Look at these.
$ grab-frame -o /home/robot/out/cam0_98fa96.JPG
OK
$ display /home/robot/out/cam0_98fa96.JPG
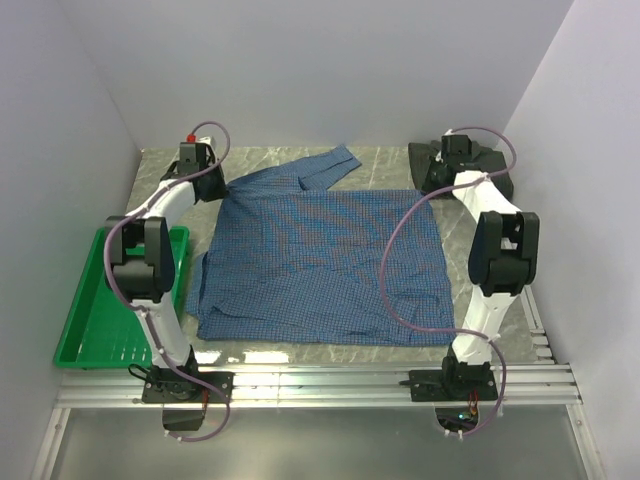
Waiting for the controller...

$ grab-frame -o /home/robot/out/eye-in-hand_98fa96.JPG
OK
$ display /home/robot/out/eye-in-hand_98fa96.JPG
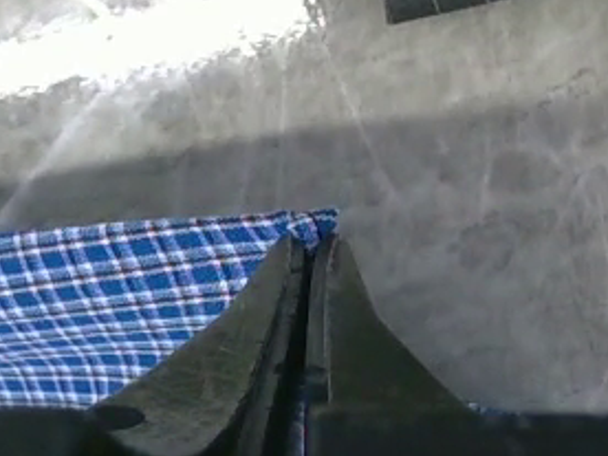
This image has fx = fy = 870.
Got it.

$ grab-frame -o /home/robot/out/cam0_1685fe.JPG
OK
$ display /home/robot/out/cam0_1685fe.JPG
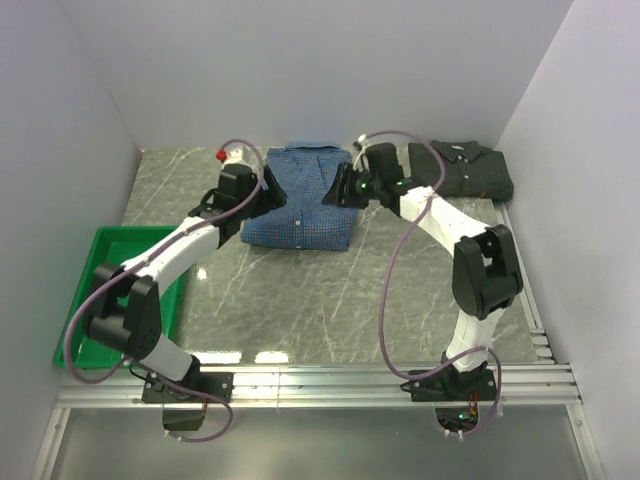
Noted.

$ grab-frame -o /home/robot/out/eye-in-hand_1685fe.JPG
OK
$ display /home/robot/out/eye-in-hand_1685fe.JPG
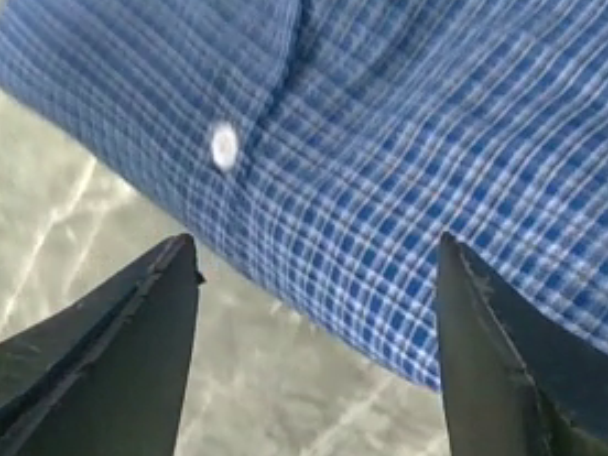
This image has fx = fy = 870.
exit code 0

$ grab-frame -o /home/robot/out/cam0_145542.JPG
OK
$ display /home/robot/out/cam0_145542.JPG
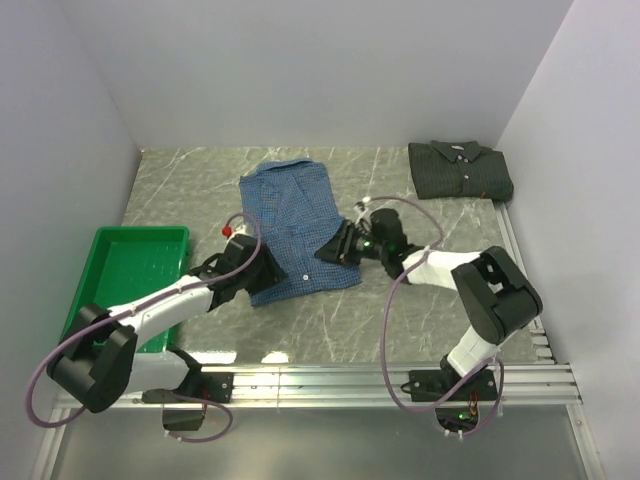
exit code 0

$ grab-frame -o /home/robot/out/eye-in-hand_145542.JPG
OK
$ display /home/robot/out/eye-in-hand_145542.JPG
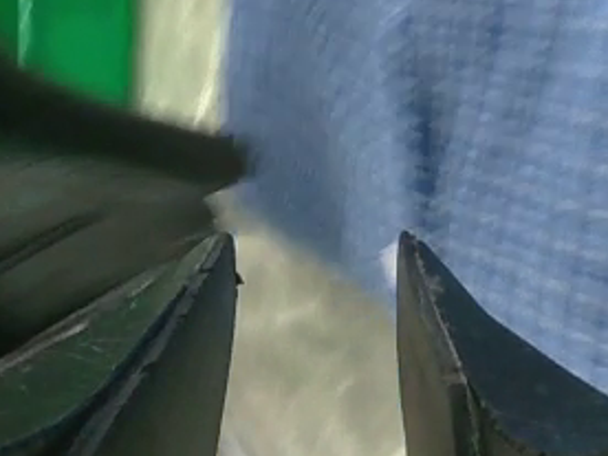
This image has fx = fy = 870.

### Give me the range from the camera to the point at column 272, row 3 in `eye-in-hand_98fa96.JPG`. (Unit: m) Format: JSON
{"result_m": 0.218}

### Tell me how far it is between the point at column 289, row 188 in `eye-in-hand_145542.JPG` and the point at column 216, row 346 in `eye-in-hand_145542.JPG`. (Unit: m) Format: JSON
{"result_m": 0.199}

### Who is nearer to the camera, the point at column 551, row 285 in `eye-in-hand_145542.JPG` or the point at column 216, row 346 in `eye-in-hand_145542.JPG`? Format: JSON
{"result": "point at column 216, row 346 in `eye-in-hand_145542.JPG`"}

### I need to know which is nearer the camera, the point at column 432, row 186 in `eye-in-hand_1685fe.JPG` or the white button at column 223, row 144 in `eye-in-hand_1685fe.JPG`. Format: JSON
{"result": "point at column 432, row 186 in `eye-in-hand_1685fe.JPG`"}

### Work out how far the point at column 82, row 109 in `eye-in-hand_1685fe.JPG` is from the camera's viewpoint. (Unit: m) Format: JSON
{"result_m": 0.301}

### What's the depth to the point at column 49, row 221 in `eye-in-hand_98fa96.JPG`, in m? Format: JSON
{"result_m": 0.254}

